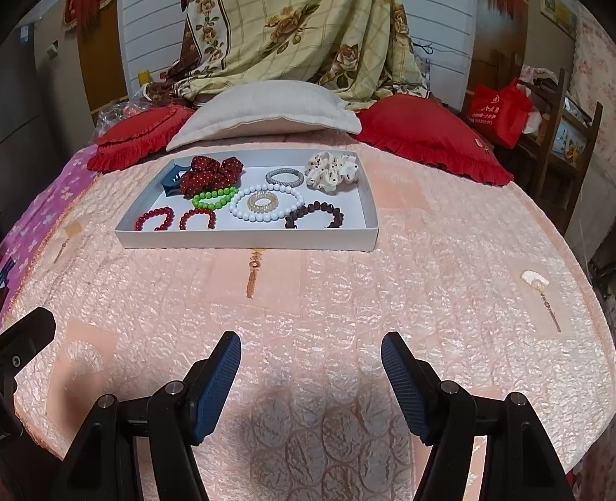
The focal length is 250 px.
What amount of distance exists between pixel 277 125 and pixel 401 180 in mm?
264

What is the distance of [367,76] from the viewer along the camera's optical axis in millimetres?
836

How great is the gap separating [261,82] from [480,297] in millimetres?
628

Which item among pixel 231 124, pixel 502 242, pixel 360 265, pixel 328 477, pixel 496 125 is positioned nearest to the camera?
pixel 328 477

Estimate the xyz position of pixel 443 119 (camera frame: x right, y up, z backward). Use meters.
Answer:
(0.303, 0.303, -0.464)

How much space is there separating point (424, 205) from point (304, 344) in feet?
0.906

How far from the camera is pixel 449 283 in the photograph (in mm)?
250

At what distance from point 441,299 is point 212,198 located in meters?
0.328

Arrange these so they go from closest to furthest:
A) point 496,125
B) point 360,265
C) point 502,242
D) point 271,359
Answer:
point 271,359, point 360,265, point 502,242, point 496,125

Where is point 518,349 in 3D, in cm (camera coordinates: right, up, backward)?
(22.7, -9.9, -18.6)

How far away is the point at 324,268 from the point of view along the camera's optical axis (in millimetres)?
265

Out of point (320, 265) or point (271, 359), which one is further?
point (320, 265)

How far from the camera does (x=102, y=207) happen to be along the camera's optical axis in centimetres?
36.5

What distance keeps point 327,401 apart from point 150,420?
0.149 metres

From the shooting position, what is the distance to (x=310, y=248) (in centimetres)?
28.1

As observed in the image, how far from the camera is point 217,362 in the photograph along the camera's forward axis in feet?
0.282

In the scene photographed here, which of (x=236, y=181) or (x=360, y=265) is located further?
(x=236, y=181)

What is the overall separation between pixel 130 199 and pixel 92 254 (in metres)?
0.133

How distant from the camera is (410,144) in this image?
474 mm

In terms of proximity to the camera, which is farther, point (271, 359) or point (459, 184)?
point (459, 184)

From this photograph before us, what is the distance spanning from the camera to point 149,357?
0.611 ft

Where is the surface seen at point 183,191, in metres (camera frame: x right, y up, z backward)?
(-0.185, 0.091, -0.341)

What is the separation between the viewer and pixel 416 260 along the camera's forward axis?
0.274 metres
